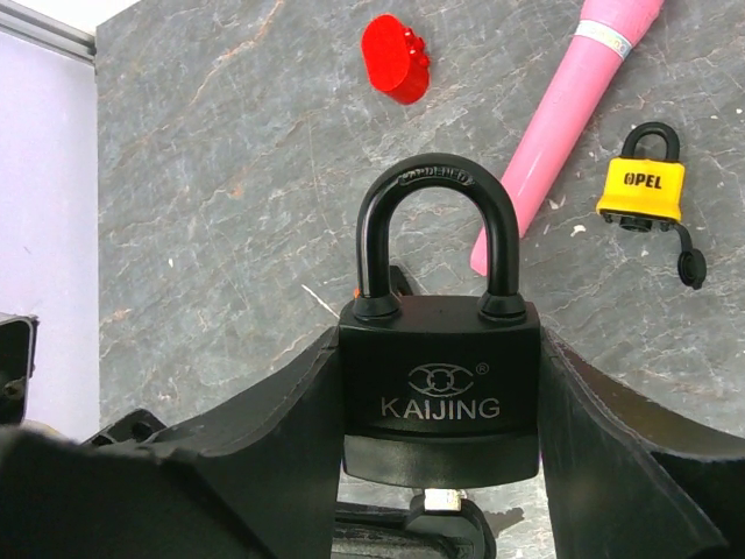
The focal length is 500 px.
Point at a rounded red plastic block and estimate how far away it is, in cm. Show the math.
Position in the image: (397, 63)
Opposite edges: (366, 66), (424, 52)
Size in pixels = sqrt((424 - 366)^2 + (66 - 52)^2) = 60 px
True size: about 4.8 cm
Distance = focal length * true size / size in pixels = 500 * 4.8 / 60 = 40.0 cm
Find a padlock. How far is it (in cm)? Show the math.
Position in the image: (438, 349)
Opposite edges: (440, 154), (440, 487)
Size in pixels = 487 - 154 = 333 px
True size: about 8.7 cm
Distance = focal length * true size / size in pixels = 500 * 8.7 / 333 = 13.1 cm
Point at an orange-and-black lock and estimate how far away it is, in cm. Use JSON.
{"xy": [644, 183], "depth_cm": 30.1}
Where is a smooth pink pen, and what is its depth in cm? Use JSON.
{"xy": [600, 55], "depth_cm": 30.9}
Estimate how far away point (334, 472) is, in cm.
11.9
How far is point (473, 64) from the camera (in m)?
0.389
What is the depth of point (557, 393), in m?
0.112
